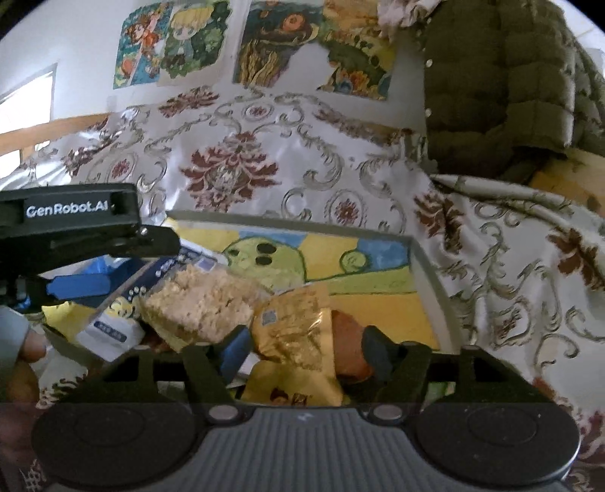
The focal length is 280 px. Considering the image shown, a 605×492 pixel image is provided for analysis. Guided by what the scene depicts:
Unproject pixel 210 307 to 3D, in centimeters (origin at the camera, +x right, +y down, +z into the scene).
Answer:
(-7.1, 3.3, 19.6)

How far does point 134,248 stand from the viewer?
0.115m

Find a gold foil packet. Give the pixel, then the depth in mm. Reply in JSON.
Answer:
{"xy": [295, 326], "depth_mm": 198}

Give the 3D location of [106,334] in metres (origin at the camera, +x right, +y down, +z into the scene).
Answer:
(-0.136, 0.049, 0.151)

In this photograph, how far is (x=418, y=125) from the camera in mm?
838

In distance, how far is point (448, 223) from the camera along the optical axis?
16.73 inches

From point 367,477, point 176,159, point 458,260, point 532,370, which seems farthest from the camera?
point 176,159

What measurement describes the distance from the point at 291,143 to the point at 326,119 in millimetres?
130

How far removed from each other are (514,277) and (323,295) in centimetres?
24.6

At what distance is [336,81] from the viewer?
2.587 ft

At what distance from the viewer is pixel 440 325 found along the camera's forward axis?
23.0 cm

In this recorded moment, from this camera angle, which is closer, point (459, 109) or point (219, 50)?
point (459, 109)

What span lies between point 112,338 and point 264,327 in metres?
0.113

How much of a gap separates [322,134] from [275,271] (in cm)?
31.0

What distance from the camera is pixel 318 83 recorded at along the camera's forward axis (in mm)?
797

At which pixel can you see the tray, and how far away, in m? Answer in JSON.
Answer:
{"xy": [287, 223], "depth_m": 0.369}

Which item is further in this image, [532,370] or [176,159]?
[176,159]

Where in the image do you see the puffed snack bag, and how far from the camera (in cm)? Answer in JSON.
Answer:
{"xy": [200, 303], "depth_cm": 19.5}

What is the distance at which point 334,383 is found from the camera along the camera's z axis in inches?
6.22

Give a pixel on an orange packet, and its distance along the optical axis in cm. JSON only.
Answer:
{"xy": [350, 344], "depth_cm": 18.7}

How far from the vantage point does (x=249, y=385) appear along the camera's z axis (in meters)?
0.161
